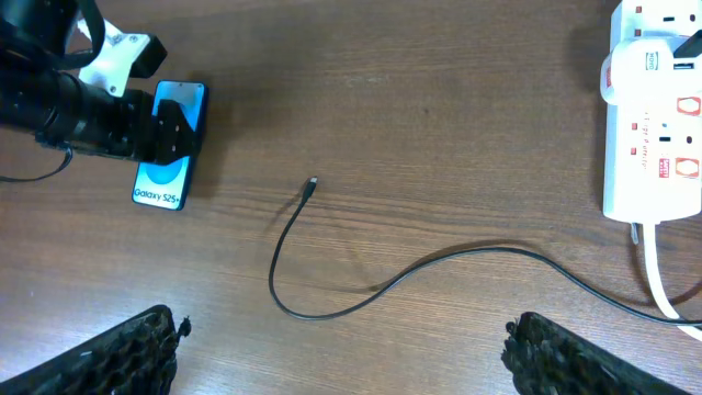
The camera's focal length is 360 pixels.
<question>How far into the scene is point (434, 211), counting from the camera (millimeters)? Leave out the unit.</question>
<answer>372</answer>
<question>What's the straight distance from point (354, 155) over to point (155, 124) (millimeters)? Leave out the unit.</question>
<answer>209</answer>
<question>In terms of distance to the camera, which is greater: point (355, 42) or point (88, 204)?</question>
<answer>point (88, 204)</answer>
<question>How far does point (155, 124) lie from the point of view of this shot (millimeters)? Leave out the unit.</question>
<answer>358</answer>
